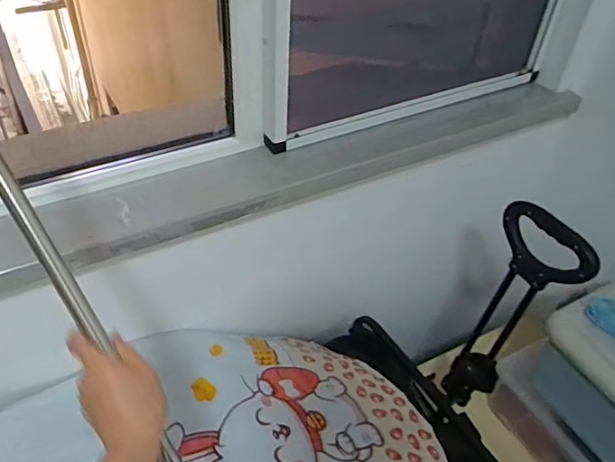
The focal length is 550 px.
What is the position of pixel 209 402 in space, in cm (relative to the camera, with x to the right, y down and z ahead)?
(-15.4, 26.9, 84.5)

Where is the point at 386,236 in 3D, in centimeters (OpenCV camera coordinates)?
(20.1, 1.4, 141.6)

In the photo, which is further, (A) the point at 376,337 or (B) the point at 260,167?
(A) the point at 376,337

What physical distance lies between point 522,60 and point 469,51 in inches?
4.00

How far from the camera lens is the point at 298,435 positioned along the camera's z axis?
82.2cm

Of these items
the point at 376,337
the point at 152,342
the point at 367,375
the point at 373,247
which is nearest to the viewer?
the point at 152,342

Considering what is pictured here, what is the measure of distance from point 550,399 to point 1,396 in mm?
974

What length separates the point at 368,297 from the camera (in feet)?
4.910

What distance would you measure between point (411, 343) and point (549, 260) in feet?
2.266

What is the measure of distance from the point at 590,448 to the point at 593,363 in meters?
0.175

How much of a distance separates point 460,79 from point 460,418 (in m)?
0.666

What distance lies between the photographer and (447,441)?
1.029 m

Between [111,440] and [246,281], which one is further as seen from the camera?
[246,281]

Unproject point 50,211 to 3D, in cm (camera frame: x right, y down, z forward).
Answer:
(-33.2, -2.6, 67.9)

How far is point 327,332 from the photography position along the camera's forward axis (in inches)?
61.05

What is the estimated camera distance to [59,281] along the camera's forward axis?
0.457m

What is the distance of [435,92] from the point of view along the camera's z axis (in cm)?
115.8

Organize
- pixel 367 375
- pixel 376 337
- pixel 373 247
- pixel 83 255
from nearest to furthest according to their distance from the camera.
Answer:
pixel 83 255 → pixel 367 375 → pixel 376 337 → pixel 373 247

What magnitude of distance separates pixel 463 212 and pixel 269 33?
0.740 metres

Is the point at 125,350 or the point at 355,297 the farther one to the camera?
the point at 355,297

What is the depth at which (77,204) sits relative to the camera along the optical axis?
708mm

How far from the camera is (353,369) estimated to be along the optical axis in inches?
39.76

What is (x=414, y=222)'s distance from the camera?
4.536 ft
